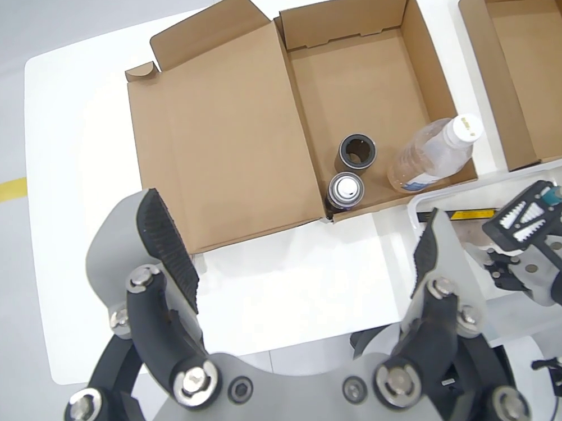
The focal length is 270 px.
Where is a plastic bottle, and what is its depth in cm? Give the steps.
Location: (434, 154)
Edges: (423, 128), (448, 177)
Size in the image = sqrt((448 - 423)**2 + (177 - 128)**2) = 55 px
True size ~ 6.4 cm
Distance = focal length * true size / size in the image = 270 * 6.4 / 55 = 31.4 cm
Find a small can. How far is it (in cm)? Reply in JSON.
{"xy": [344, 189], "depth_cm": 32.5}
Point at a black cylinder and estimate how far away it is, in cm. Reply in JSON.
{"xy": [356, 152], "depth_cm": 39.7}
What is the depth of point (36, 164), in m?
0.448
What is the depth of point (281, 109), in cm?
38.4
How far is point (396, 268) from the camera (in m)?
0.416
